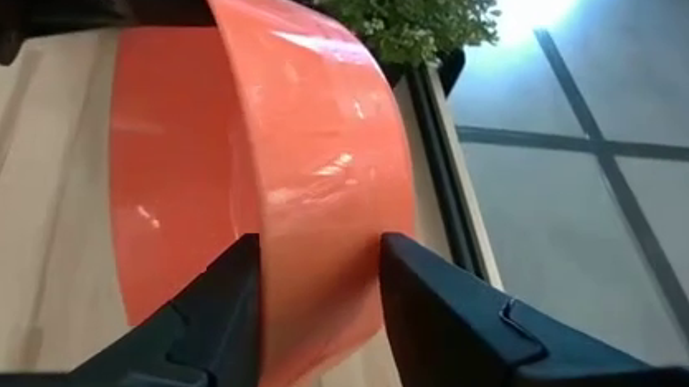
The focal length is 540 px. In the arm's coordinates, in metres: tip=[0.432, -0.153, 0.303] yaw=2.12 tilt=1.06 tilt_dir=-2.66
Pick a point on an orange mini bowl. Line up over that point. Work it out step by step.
Orange mini bowl: at (258, 139)
Going straight down, the gripper lands at: (335, 264)
Error right in the image: about -0.018 m
Error up in the image: about 0.010 m
Image right, in the arm's axes = (cos(yaw), sin(yaw)) = (cos(2.12), sin(2.12)) = (-0.522, 0.853)
Image up, in the arm's axes = (-sin(yaw), cos(yaw)) = (-0.853, -0.522)
Move = error right * image right + error up * image up = -0.018 * (-0.522, 0.853) + 0.010 * (-0.853, -0.522) = (0.001, -0.021) m
New position = tip + move = (0.432, -0.153) + (0.001, -0.021) = (0.433, -0.174) m
Length of the move = sqrt(0.001^2 + (-0.021)^2) = 0.021 m
Lined up already (within 0.02 m)? 0.021 >= 0.02, so no
